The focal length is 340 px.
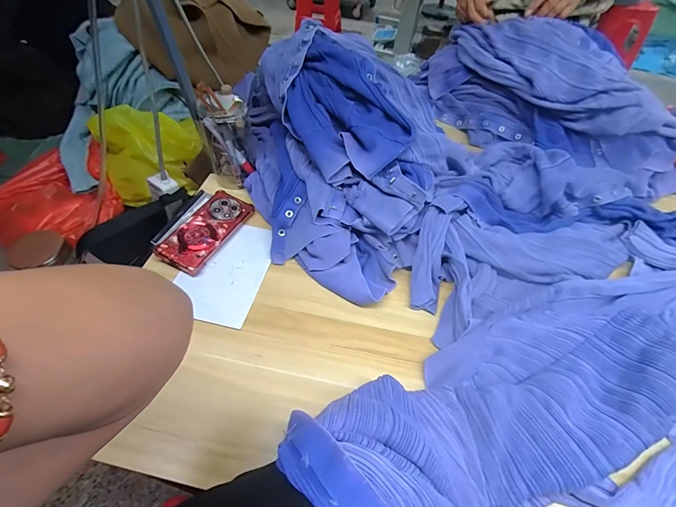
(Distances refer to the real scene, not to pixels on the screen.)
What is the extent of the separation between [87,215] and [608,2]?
1318 mm

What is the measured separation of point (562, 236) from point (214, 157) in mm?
616

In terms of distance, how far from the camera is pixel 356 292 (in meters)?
0.50

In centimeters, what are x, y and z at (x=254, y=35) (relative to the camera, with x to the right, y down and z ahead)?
(-22.8, -59.2, 92.9)

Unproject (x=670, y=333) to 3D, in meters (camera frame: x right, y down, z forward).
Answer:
(0.440, 0.107, 0.452)

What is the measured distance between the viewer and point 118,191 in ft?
2.57

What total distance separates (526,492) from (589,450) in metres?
0.09

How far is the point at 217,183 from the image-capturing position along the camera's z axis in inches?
25.78

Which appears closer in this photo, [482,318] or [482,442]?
[482,442]

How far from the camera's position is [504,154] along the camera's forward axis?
2.131 feet

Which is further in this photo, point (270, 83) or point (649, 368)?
point (270, 83)

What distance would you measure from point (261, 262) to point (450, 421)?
1.125 feet

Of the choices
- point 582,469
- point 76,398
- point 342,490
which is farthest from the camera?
point 582,469

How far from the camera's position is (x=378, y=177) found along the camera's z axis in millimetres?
549

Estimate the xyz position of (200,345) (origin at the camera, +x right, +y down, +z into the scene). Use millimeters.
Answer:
(-171, 115, 426)

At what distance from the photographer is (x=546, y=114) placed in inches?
27.67

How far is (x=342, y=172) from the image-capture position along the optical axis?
557mm

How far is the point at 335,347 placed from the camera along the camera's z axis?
0.47 m

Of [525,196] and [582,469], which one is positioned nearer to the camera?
[582,469]

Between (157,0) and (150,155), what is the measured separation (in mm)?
340

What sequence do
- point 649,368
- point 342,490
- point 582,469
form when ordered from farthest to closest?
point 649,368
point 582,469
point 342,490

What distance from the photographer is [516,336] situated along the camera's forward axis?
1.491 feet

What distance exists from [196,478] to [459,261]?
43.3cm
